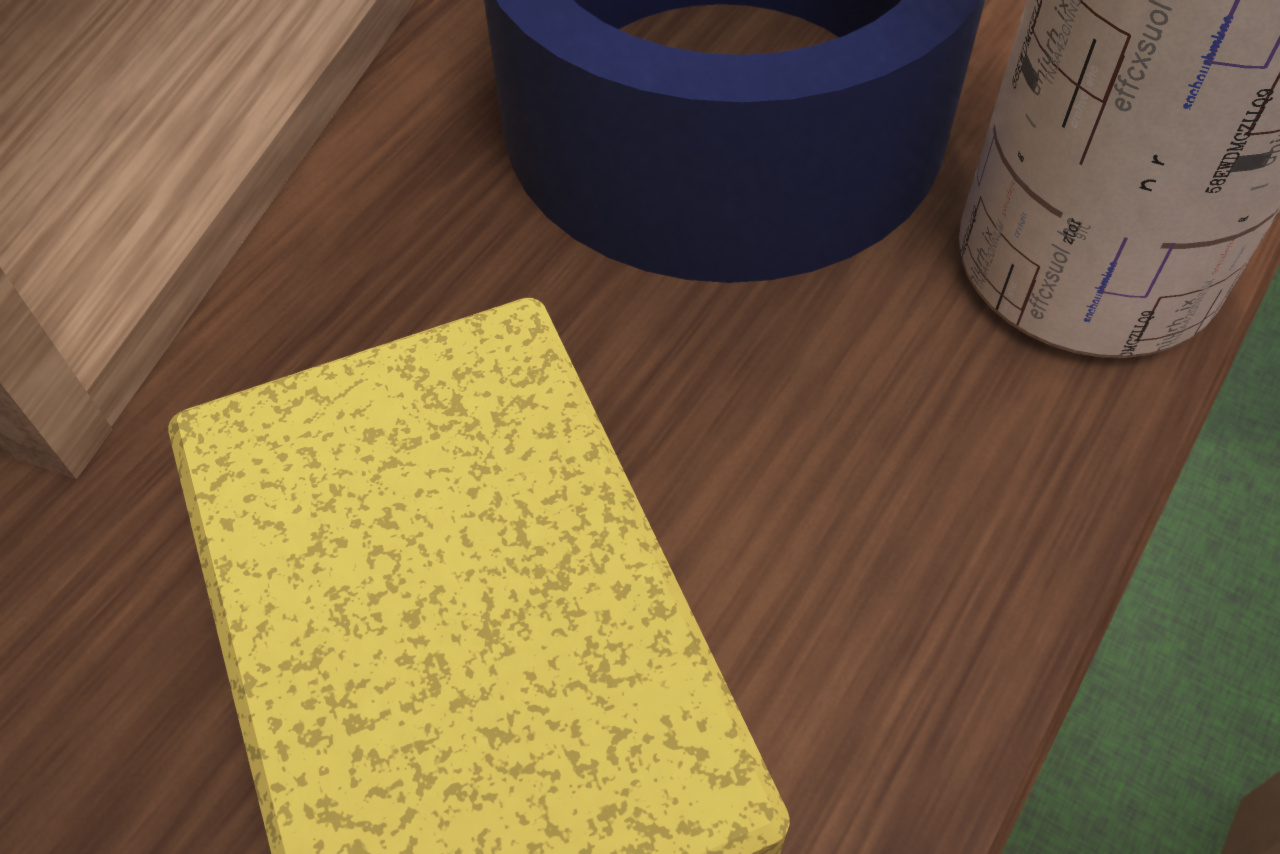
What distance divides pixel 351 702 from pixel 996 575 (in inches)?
4.46

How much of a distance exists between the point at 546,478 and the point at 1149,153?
0.107 metres

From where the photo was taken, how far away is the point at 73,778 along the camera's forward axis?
0.195 meters

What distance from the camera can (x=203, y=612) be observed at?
0.211 m

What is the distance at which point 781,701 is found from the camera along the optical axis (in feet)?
0.657

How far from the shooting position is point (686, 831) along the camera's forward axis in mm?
151

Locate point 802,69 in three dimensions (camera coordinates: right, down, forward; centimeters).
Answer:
(2.8, -6.3, 21.3)

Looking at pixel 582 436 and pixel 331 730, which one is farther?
pixel 582 436

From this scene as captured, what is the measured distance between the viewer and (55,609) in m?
0.212

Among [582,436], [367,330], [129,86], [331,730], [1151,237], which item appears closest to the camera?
[331,730]

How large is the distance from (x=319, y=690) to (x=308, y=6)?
180 millimetres

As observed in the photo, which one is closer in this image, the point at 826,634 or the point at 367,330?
the point at 826,634

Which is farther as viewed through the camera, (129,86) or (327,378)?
(129,86)

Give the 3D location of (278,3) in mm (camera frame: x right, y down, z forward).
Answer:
(-83, -98, 281)

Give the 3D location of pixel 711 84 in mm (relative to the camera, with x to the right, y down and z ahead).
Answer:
(12, -60, 212)

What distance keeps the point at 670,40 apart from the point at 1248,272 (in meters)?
0.138

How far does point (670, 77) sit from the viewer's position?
21.3 cm

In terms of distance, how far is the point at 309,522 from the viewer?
0.175 metres

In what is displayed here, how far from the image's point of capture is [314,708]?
6.30 inches

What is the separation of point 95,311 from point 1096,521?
190mm

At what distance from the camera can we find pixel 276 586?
0.557 feet

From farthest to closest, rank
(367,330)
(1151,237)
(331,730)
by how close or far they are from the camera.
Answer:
(367,330), (1151,237), (331,730)

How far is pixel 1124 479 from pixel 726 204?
0.292 feet
